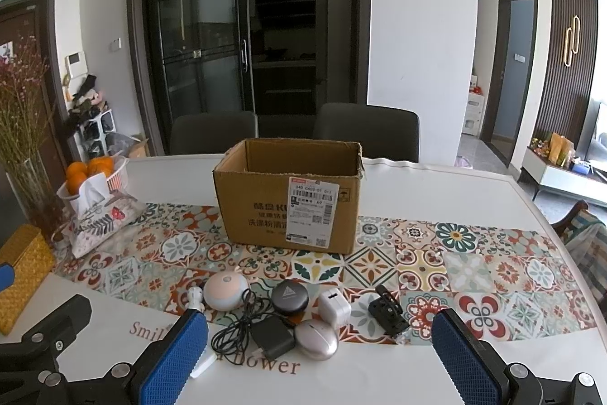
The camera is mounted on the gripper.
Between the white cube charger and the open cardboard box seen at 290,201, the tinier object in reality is the white cube charger.
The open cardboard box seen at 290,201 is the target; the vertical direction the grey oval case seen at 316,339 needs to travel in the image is up.
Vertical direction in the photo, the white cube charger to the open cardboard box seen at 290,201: up.
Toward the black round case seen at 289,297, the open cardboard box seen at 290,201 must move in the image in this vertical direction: down.
